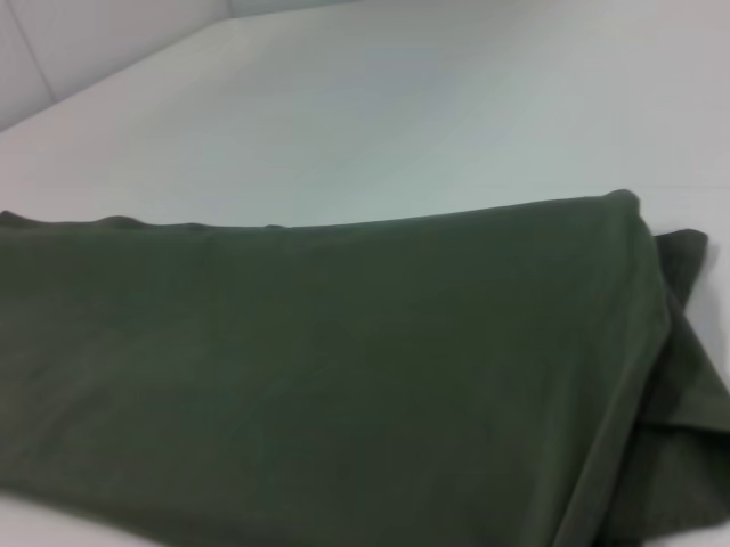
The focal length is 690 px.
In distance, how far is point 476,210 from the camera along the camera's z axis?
16.33 inches

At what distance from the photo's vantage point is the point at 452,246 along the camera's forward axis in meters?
0.378

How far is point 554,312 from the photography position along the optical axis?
1.020ft

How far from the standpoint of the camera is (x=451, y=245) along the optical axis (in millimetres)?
379

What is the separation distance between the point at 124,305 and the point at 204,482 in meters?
0.173

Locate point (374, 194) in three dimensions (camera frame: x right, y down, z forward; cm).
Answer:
(0.2, -5.7, 48.0)

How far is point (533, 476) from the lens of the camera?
0.797 ft

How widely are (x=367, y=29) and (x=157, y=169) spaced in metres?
0.412

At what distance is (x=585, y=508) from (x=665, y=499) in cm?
2.6

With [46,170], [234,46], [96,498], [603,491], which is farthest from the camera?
[234,46]

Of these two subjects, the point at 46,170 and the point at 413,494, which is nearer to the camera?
the point at 413,494

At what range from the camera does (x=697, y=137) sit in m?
0.442

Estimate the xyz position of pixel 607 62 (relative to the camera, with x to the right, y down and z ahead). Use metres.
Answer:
(0.203, -0.185, 0.600)

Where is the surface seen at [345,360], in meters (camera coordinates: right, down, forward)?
(-0.012, 0.039, 0.318)

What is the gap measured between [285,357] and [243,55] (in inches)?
28.81

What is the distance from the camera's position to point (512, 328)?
1.012ft

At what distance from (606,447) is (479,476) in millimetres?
46

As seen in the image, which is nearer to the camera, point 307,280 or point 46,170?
point 307,280

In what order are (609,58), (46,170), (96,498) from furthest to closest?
(46,170) > (609,58) > (96,498)

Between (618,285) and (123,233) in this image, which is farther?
(123,233)

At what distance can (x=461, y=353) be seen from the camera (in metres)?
0.303

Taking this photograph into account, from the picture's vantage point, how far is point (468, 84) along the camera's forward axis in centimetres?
63.7

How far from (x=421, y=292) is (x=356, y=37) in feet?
2.092
